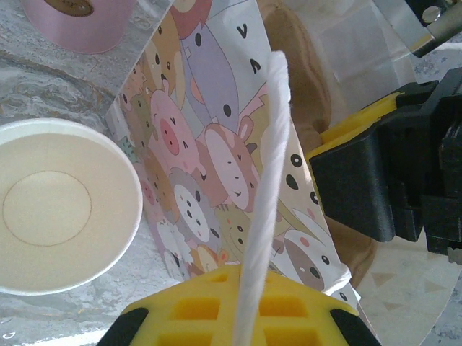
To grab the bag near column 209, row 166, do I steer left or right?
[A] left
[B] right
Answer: [A] left
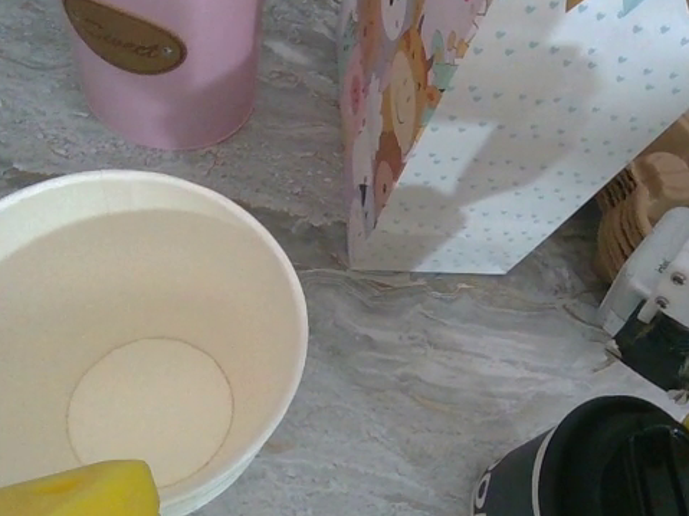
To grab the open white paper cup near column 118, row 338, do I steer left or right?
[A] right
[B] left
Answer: [B] left
